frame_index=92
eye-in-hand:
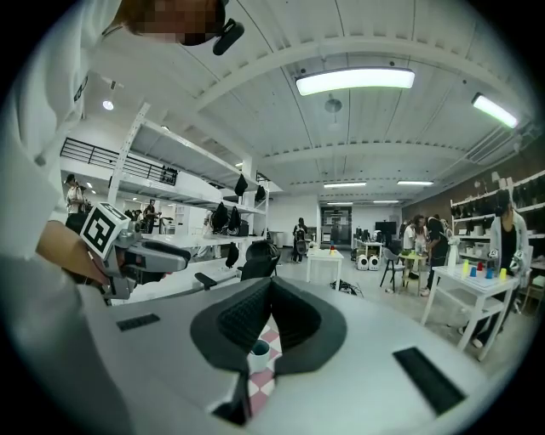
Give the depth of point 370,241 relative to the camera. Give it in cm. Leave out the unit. 391
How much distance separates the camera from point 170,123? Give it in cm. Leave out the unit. 208
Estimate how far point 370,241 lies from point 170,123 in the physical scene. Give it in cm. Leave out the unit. 679
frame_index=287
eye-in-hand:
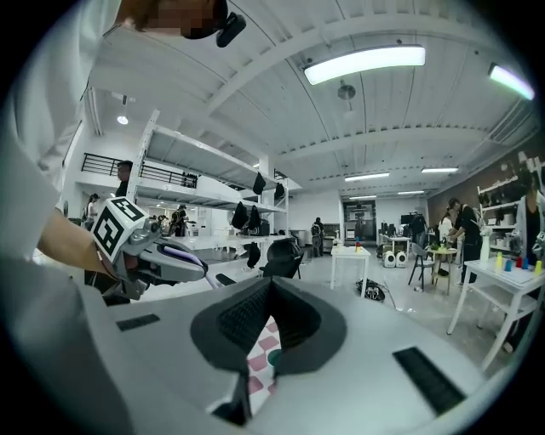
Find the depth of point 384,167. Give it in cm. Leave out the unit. 296
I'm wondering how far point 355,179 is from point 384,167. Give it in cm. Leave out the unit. 119
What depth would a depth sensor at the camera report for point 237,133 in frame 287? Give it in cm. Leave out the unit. 190
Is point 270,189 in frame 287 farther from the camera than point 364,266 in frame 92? nope
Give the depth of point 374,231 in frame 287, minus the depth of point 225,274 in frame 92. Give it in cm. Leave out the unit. 293
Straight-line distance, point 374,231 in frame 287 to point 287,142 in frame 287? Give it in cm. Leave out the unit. 465
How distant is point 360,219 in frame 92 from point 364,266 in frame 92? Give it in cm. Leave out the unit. 232
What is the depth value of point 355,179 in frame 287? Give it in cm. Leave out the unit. 301
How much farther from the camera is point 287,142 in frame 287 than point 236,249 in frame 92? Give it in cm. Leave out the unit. 108
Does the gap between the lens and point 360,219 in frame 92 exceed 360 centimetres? yep
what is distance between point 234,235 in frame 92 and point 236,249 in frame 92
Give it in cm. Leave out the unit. 45
